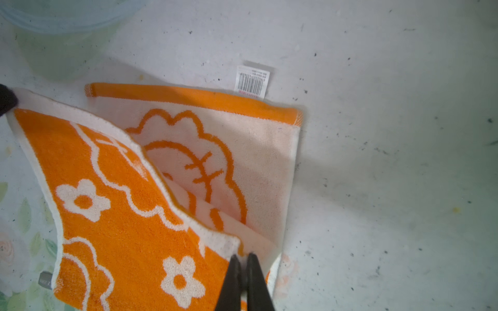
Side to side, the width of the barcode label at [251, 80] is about 0.031 m.
